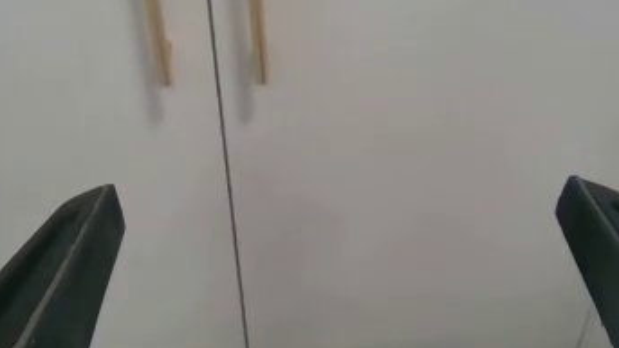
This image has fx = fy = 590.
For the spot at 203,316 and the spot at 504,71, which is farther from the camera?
The spot at 203,316.
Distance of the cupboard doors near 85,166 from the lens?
54.9 cm.
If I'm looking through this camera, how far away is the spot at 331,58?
51.1 cm.
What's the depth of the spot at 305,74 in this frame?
51.7 cm.
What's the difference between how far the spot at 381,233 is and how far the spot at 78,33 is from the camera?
11.2 cm.
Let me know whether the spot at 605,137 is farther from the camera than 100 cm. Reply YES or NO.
NO.
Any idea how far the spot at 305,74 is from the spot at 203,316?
30.0 cm.
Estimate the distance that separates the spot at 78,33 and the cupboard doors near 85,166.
12.5 cm.
